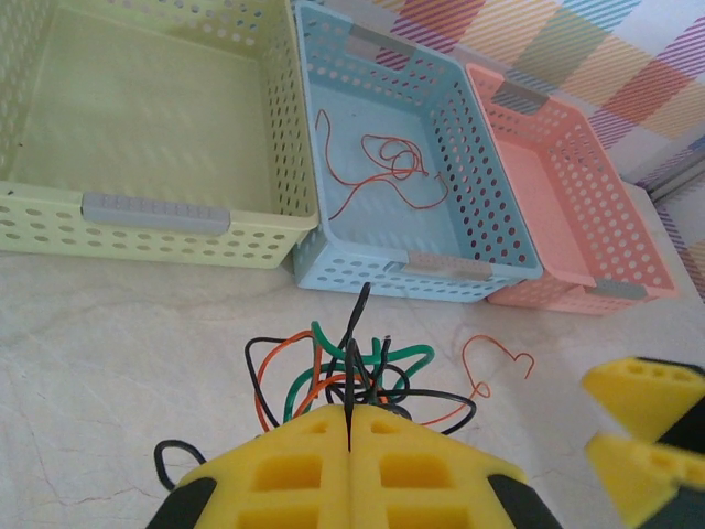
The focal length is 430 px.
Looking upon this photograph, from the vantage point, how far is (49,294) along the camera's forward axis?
10.89 inches

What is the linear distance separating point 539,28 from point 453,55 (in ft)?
0.353

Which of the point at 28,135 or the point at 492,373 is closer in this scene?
the point at 28,135

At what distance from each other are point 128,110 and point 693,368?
0.458 m

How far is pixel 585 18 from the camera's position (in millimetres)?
529

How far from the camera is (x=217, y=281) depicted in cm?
33.1

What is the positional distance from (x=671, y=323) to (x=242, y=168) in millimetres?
589

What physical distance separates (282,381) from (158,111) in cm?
26.2

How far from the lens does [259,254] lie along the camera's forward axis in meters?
0.326

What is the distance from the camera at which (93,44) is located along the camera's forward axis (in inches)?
15.37

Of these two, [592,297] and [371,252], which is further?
[592,297]

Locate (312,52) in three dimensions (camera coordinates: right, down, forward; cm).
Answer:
(-3.7, -23.0, 46.3)

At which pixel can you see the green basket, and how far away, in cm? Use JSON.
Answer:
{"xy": [55, 227], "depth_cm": 26.0}

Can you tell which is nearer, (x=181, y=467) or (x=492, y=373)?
(x=181, y=467)

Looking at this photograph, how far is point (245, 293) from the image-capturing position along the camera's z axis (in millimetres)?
336

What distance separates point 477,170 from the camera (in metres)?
0.460

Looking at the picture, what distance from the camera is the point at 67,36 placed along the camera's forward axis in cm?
38.2

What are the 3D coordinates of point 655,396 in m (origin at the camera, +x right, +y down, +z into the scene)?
(0.185, 0.078, 0.255)
